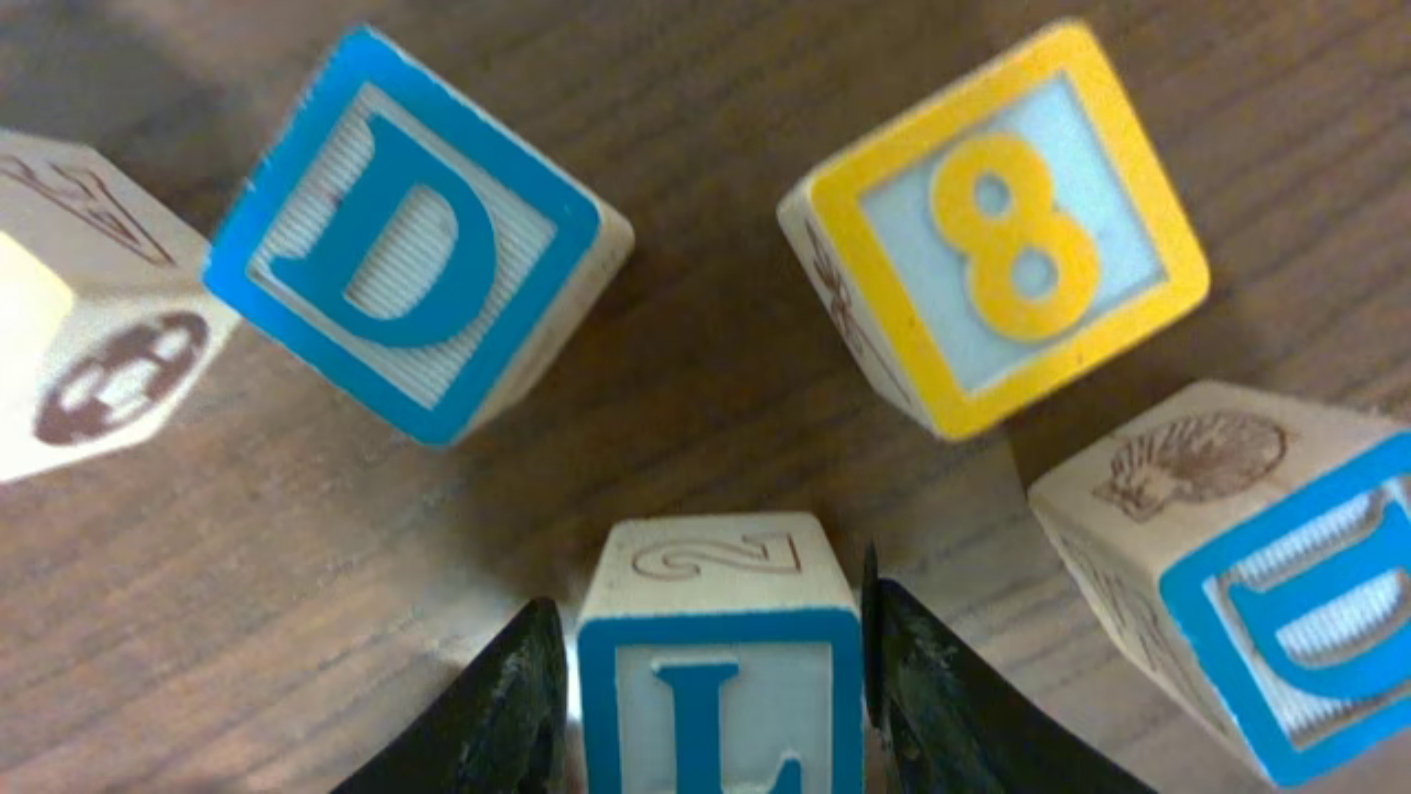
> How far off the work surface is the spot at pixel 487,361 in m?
It's 0.031 m up.
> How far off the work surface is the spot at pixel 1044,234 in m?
It's 0.032 m up.
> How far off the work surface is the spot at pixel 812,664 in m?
Its height is 0.028 m.
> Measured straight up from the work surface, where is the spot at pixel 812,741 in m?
Its height is 0.028 m.
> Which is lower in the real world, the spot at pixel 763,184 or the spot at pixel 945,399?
The spot at pixel 763,184 is lower.
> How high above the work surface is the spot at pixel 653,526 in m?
It's 0.000 m up.
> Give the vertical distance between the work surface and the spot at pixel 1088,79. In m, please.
It's 0.032 m up.
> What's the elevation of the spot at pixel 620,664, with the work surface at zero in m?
Its height is 0.029 m.
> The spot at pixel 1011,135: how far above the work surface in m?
It's 0.032 m up.
